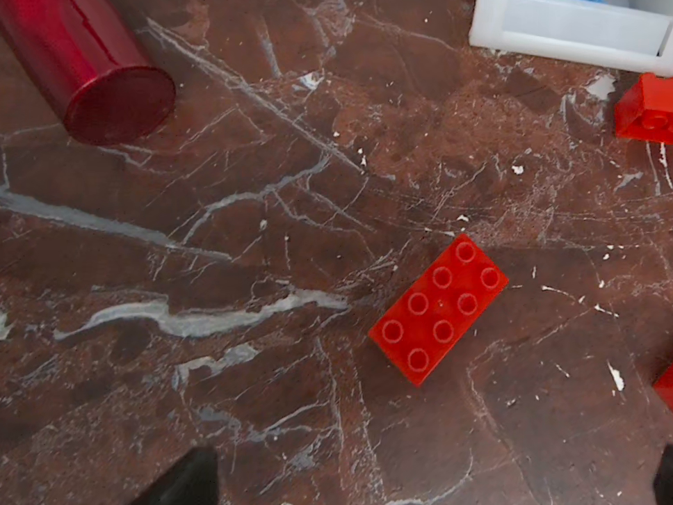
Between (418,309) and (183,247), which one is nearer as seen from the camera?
(418,309)

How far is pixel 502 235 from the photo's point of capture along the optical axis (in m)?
0.237

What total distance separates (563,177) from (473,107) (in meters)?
0.063

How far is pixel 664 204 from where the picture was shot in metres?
0.235

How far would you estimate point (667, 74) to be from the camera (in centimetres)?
22.1

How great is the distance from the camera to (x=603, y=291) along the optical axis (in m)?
0.228

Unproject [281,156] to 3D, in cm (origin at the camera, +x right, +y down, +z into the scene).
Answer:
(-2.6, -4.8, 25.2)

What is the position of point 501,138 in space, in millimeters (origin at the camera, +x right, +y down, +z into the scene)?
(93, -60, 248)

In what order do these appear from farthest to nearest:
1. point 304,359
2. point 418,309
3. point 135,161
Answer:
1. point 135,161
2. point 304,359
3. point 418,309

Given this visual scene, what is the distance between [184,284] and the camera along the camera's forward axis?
24.2 centimetres

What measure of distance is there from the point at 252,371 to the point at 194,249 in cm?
6.1

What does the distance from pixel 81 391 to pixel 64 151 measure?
4.21 inches

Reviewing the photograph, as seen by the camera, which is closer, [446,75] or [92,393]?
[92,393]

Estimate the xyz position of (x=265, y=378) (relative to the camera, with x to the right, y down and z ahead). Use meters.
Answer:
(-0.029, 0.053, 0.231)

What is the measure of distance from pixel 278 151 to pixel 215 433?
12.6 centimetres

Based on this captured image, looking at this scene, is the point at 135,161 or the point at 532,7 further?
the point at 135,161

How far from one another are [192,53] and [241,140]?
0.055 metres

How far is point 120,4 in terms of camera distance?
0.274 metres

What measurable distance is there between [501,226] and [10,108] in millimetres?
252

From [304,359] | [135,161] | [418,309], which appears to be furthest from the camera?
[135,161]

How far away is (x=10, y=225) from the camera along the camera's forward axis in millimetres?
252

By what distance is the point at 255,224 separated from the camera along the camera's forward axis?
0.246 metres

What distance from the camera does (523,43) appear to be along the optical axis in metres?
0.225
